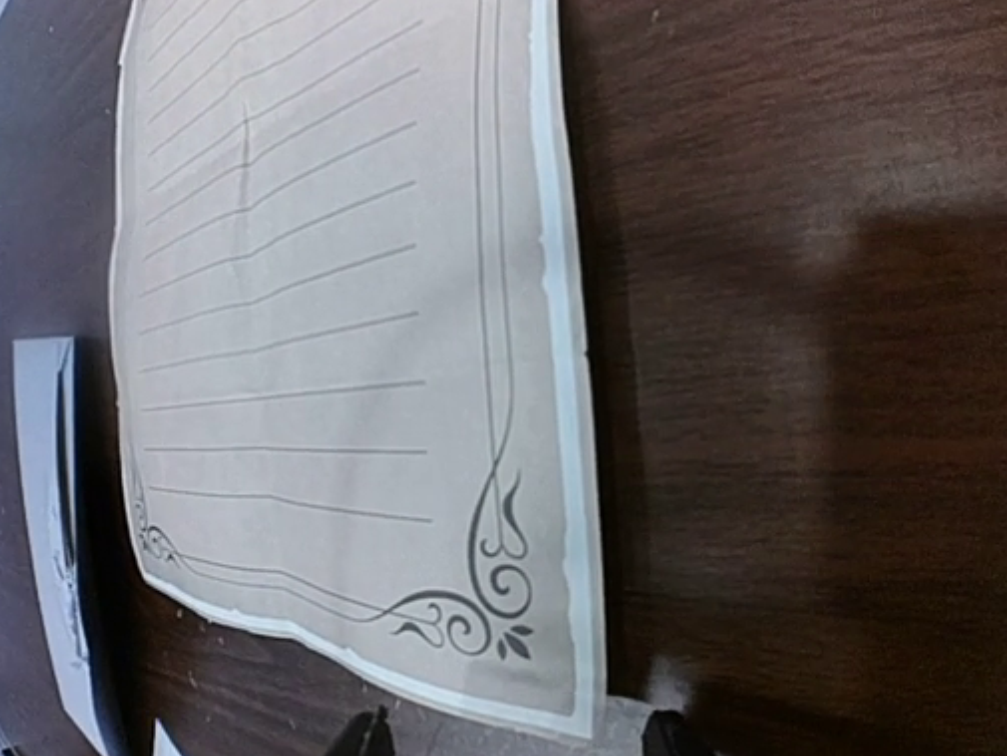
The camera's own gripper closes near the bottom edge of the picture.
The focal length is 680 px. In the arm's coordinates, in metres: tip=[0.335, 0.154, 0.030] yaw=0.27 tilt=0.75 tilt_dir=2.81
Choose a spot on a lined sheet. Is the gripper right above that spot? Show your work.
Lined sheet: pixel (357, 441)
Where the gripper would land: (565, 715)
Gap right in the picture ≈ -0.050 m
Gap up in the picture ≈ 0.044 m
Picture right, in the arm's axes = (cos(yaw), sin(yaw)) = (cos(0.27), sin(0.27)) = (0.964, 0.267)
Picture up, in the arm's axes = (-sin(yaw), cos(yaw)) = (-0.267, 0.964)
Move = gap right · picture right + gap up · picture up = -0.050 · (0.964, 0.267) + 0.044 · (-0.267, 0.964) = (-0.060, 0.029) m
Target = tip + move = (0.335, 0.154) + (-0.060, 0.029) = (0.275, 0.183) m
Distance to move = √((-0.060)² + 0.029²) = 0.067 m
Lined up (within 0.02 m)? 0.067 ≥ 0.02, so no
